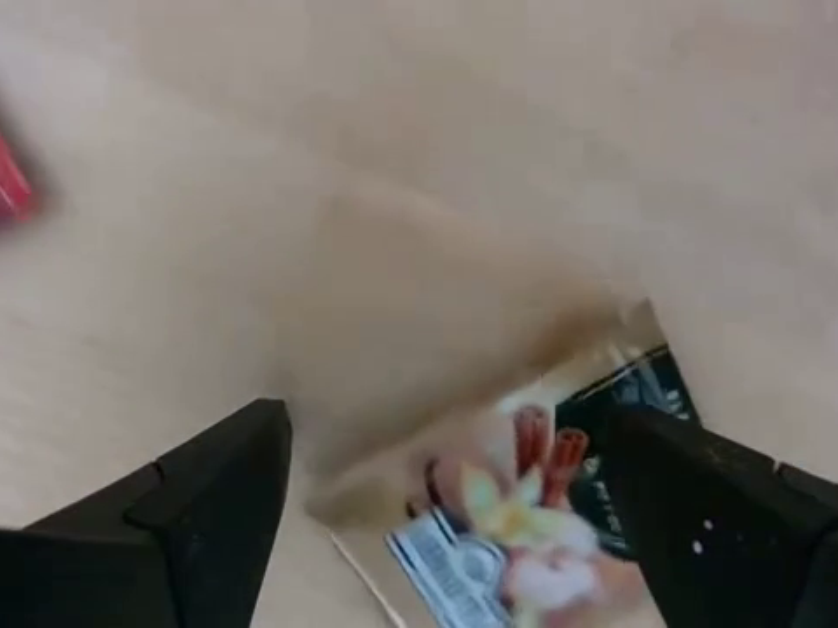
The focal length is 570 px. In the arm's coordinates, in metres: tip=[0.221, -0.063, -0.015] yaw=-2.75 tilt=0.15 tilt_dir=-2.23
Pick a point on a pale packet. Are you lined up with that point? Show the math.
Pale packet: at (538, 506)
Going straight down, the gripper lands at: (444, 411)
Error right in the picture ≈ 0.019 m
Error up in the picture ≈ -0.022 m
Picture right, in the arm's axes = (cos(yaw), sin(yaw)) = (cos(-2.75), sin(-2.75)) = (-0.924, -0.382)
Picture up, in the arm's axes = (-sin(yaw), cos(yaw)) = (0.382, -0.924)
Move = error right × picture right + error up × picture up = 0.019 × (-0.924, -0.382) + (-0.022) × (0.382, -0.924) = (-0.026, 0.013) m
Goal = tip + move = (0.221, -0.063) + (-0.026, 0.013) = (0.195, -0.050) m
Distance to move = √((-0.026)² + 0.013²) = 0.029 m
Lined up (within 0.02 m)? 0.029 ≥ 0.02, so no
